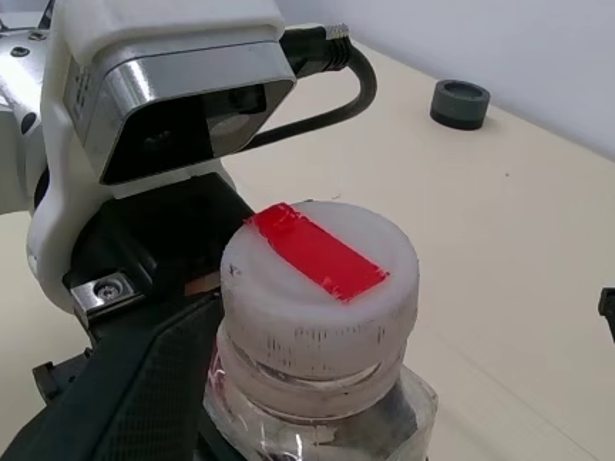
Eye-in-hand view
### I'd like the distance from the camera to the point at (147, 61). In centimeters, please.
11.0 centimeters from the camera.

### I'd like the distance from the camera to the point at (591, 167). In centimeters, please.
58.9 centimeters from the camera.

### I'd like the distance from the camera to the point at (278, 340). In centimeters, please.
10.6 centimeters from the camera.

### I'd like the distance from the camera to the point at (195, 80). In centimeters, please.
11.3 centimeters from the camera.

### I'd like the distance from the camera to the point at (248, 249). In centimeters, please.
11.8 centimeters from the camera.

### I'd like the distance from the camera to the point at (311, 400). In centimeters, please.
11.4 centimeters from the camera.

